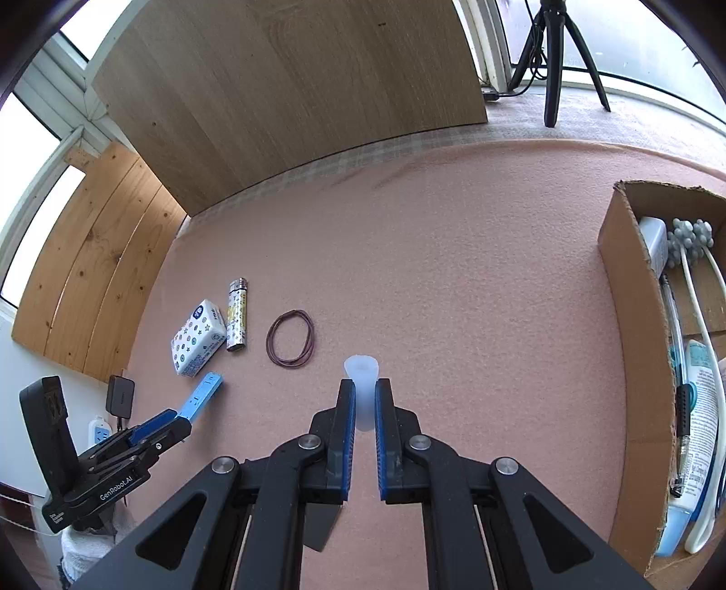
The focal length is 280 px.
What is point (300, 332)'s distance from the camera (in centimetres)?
23.6

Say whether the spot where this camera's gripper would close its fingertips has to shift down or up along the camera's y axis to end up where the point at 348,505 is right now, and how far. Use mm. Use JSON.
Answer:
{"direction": "down", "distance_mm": 96}

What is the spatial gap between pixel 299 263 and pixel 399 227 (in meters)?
0.10

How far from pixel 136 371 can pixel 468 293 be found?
0.50 m

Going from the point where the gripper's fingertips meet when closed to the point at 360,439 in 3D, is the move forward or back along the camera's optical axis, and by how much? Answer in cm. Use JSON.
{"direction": "forward", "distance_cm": 5.1}

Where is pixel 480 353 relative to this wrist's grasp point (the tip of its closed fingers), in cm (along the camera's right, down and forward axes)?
(7.5, -1.1, 4.2)

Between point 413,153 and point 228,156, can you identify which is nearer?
point 413,153

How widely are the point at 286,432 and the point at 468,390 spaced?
141mm

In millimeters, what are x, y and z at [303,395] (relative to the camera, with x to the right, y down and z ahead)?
(-48, 63, 211)

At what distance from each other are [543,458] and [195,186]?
0.60m

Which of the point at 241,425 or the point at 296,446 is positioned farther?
the point at 241,425

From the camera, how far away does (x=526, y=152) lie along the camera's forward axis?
8.47 inches

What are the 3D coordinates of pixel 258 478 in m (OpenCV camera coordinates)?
(-0.030, 0.046, 0.065)

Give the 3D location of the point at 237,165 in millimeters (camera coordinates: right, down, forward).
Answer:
(-202, -238, 366)

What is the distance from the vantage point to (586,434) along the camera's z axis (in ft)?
0.40

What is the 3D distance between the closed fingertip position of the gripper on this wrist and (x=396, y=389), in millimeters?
61

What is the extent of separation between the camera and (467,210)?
217 mm

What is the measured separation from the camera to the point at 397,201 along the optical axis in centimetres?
25.2

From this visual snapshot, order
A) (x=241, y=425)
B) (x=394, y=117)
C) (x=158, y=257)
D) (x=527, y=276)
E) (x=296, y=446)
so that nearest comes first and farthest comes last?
(x=296, y=446), (x=527, y=276), (x=241, y=425), (x=394, y=117), (x=158, y=257)

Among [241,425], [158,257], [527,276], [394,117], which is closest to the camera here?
[527,276]

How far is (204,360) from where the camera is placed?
266 mm

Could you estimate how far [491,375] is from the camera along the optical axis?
163 millimetres

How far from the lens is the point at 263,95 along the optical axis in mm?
264

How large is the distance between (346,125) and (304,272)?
0.683 feet

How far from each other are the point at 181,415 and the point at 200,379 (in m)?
0.07

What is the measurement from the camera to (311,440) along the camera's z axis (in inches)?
3.07
